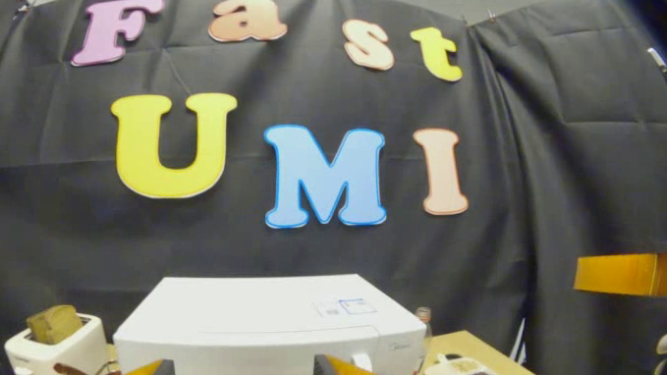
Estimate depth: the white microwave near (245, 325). roughly 14.9 inches
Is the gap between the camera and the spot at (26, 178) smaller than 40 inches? yes
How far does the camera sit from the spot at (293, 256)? roughly 32.8 inches
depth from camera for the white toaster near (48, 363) roughly 10.5 inches
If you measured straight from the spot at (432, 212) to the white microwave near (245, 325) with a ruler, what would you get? roughly 29.9 inches
